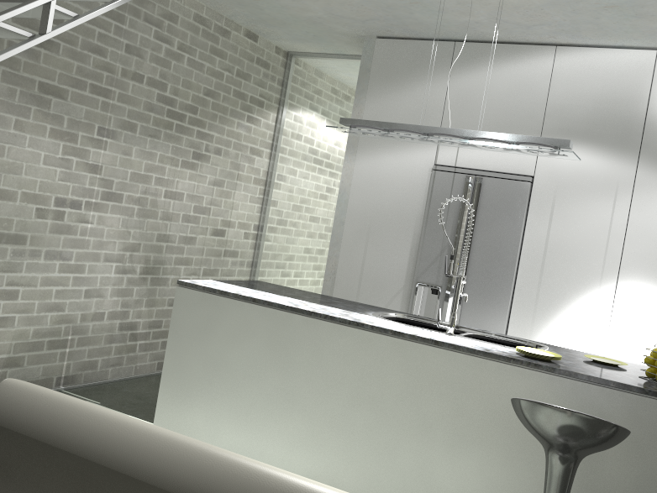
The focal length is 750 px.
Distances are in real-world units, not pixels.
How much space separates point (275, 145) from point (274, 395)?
139 inches

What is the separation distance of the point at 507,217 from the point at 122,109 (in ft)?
9.38

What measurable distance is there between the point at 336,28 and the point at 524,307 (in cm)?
263

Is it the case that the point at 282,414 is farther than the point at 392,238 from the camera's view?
No

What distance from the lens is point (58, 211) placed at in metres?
4.91

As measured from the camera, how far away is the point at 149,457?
2305 mm

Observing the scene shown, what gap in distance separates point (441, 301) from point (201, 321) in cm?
204

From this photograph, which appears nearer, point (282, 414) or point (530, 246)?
point (282, 414)

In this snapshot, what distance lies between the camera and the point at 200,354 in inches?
168

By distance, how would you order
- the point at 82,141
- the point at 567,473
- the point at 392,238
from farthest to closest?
the point at 392,238, the point at 82,141, the point at 567,473

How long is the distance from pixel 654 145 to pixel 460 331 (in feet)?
6.37

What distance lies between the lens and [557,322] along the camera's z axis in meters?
5.23

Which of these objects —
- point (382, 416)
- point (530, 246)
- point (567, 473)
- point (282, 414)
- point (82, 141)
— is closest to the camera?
point (567, 473)

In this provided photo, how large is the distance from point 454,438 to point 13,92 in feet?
10.5

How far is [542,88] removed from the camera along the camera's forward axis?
535cm

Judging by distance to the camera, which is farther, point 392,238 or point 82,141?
point 392,238

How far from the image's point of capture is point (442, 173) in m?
5.61

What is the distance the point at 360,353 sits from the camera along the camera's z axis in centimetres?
382

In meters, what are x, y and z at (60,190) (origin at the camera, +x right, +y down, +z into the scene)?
(-1.76, -0.37, 4.89)

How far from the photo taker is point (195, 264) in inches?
249

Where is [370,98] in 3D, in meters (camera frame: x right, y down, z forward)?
(0.34, -1.19, 5.95)

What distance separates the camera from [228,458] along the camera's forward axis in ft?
7.36

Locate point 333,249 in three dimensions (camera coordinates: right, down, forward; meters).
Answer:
(0.04, 0.02, 6.03)
